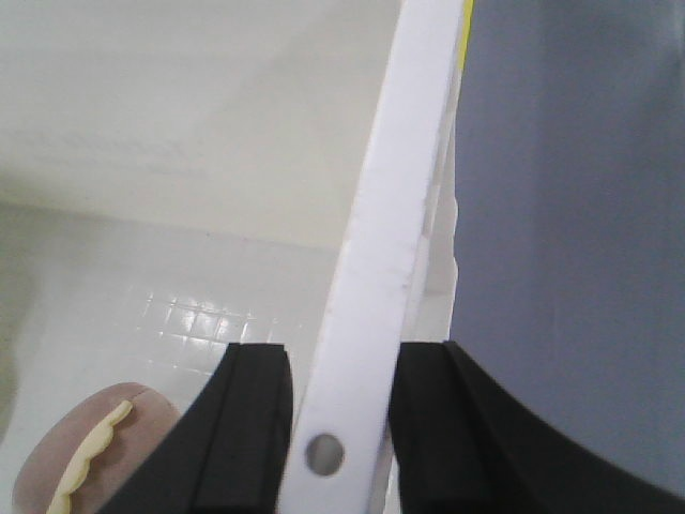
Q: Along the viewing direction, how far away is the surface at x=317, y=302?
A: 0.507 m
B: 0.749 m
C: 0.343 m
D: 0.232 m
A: C
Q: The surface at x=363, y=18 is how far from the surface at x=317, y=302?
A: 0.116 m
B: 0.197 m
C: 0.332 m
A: B
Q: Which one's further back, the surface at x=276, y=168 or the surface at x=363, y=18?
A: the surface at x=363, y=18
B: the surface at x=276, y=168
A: B
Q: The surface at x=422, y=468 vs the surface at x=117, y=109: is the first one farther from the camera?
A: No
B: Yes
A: A
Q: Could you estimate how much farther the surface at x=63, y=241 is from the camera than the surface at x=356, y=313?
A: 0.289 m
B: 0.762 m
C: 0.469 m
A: A
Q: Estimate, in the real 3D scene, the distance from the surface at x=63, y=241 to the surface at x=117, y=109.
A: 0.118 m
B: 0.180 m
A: B
